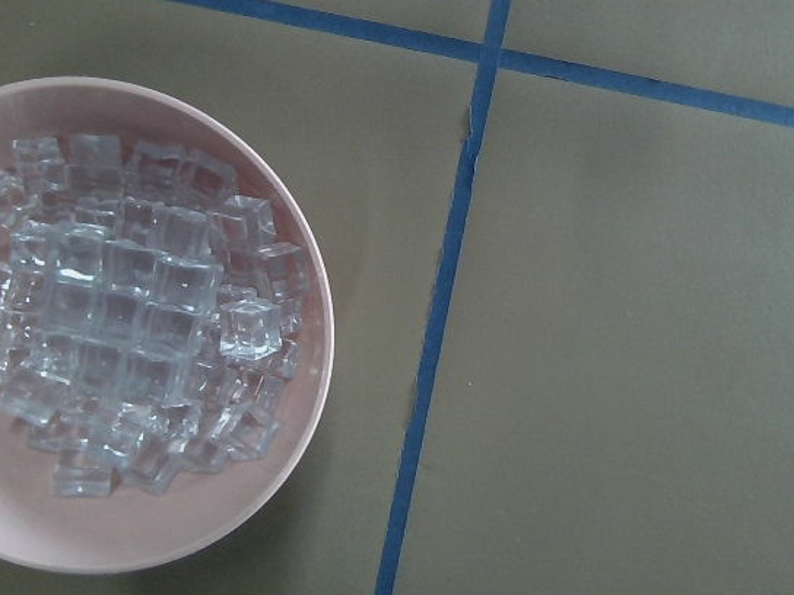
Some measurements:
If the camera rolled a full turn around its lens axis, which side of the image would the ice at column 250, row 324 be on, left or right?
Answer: left
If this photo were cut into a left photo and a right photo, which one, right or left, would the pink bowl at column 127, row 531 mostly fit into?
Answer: left
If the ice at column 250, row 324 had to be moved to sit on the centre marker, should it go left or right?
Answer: right
